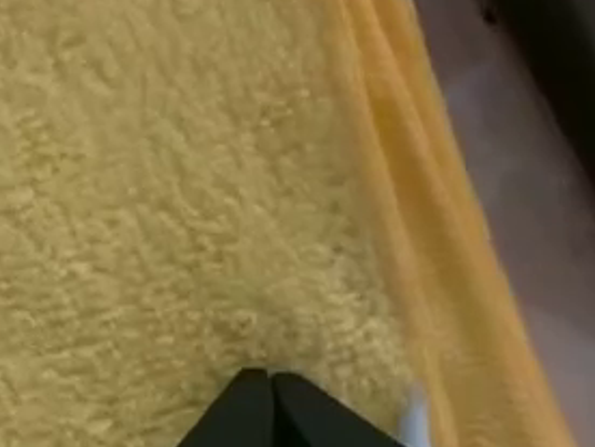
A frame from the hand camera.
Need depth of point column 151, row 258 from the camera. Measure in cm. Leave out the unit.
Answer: 10.3
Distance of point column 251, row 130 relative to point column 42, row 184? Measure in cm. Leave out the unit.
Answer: 3.2
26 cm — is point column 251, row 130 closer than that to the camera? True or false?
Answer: true
